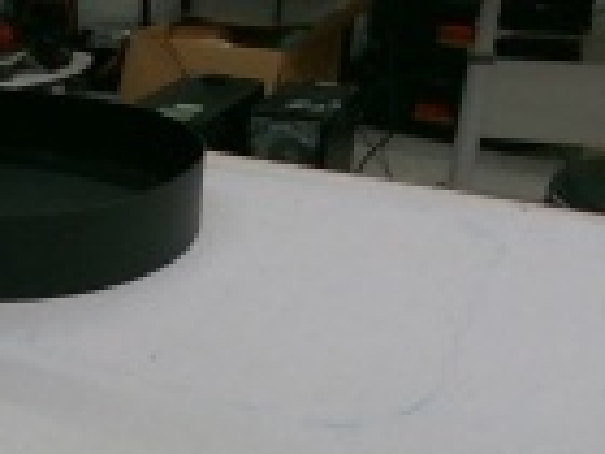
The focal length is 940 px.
Assess if the spot at (326, 214) is at a larger distance from the camera than the tray seen at (19, 248). Write 1 for yes and 0 for no.
=> 1
Guess how far the spot at (36, 300) is from the lens. [cm] Answer in a sentence.
=> The camera sees the spot at (36, 300) at a depth of 29.6 cm.
Along the viewing direction, how far away is the spot at (75, 361)? [cm] Answer in a sentence.
=> The distance between the lens and the spot at (75, 361) is 26.2 cm.
How far back from the lens is the spot at (429, 283)? [cm] Answer in a sentence.
=> From the lens, the spot at (429, 283) is about 33.9 cm away.
Of the two, the spot at (153, 170) and the spot at (296, 278), which one is farther back? Answer in a sentence.
=> Between the spot at (153, 170) and the spot at (296, 278), the greater distance from the camera belongs to the spot at (153, 170).
Say how far the spot at (36, 300) is from the tray seen at (19, 248). [cm] Answer in a sentence.
=> Measured in 3D, the distance from the spot at (36, 300) to the tray seen at (19, 248) is 1.9 cm.
distance from camera to the spot at (144, 261)? [cm] Answer in a sentence.
=> The spot at (144, 261) has a depth from the camera of 31.9 cm.
